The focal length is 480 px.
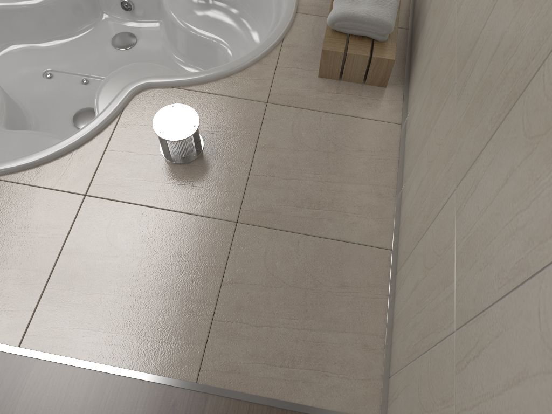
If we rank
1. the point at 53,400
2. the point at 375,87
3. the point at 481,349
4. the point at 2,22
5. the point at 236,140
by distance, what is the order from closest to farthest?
the point at 481,349 < the point at 53,400 < the point at 236,140 < the point at 375,87 < the point at 2,22

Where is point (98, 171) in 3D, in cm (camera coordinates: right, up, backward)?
(-59, 12, -159)

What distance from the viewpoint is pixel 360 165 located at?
163 cm

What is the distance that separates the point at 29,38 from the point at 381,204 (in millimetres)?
2289

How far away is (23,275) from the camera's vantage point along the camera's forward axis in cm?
141

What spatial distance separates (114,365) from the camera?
4.24 feet

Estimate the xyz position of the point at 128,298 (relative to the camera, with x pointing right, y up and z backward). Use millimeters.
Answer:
(-428, -264, -1382)

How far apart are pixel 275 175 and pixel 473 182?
2.62 feet

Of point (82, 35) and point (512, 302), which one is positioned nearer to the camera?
point (512, 302)

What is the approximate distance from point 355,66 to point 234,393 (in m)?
1.18

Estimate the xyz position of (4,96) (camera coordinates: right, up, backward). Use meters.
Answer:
(-1.29, 0.52, -2.26)

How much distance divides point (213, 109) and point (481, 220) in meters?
1.13

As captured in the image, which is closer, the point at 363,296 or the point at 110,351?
the point at 110,351

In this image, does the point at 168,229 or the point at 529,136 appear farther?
the point at 168,229

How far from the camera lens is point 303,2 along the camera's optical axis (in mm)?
2012

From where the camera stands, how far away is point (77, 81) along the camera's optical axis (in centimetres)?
263

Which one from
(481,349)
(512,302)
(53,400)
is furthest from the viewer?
(53,400)

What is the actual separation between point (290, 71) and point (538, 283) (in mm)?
1402

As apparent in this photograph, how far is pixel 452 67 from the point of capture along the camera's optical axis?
1.20m

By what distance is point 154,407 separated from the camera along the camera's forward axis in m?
1.24

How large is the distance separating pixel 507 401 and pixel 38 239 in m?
1.34

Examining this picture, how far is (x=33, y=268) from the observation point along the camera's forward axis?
55.8 inches

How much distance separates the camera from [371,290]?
1413mm
